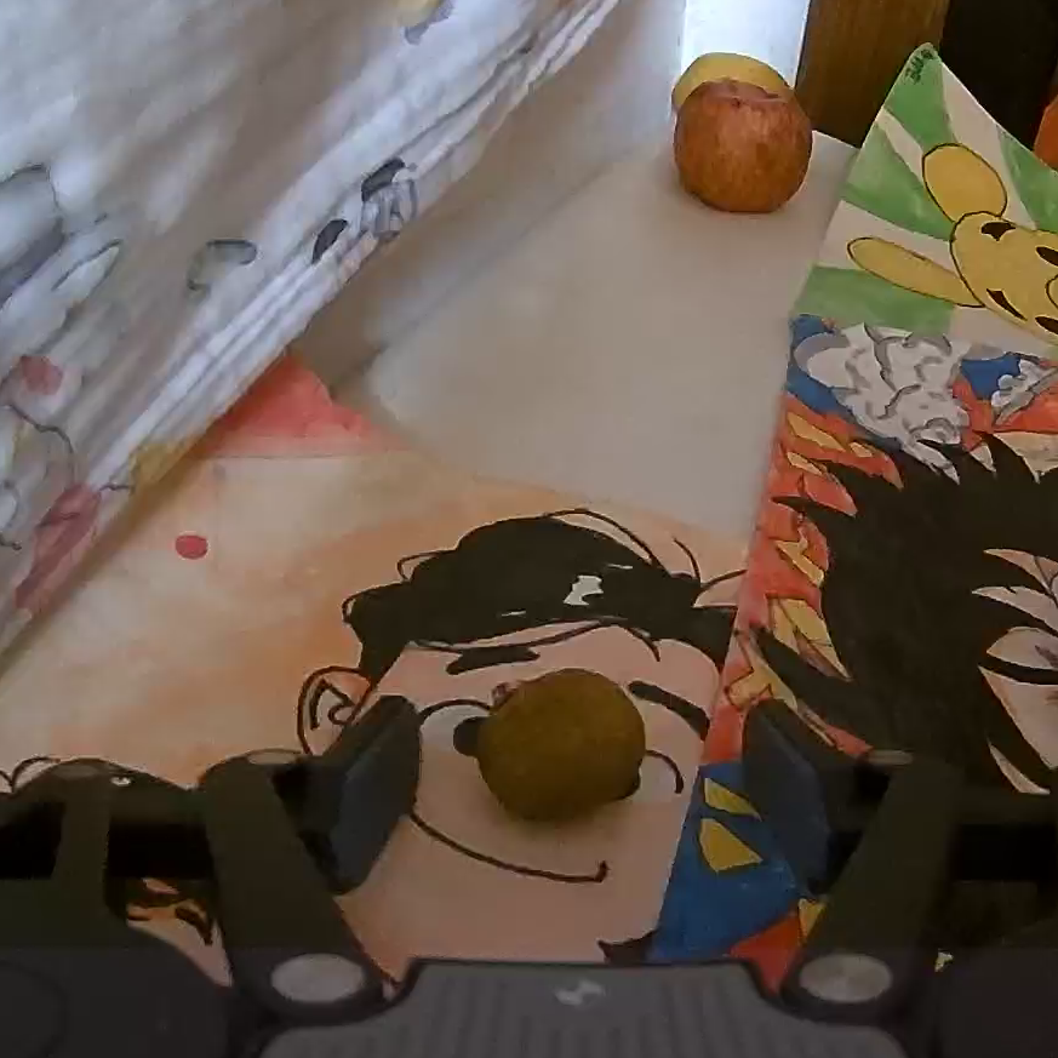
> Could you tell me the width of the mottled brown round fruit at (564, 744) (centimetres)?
3.0cm
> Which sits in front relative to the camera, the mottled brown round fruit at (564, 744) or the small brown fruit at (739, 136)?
the mottled brown round fruit
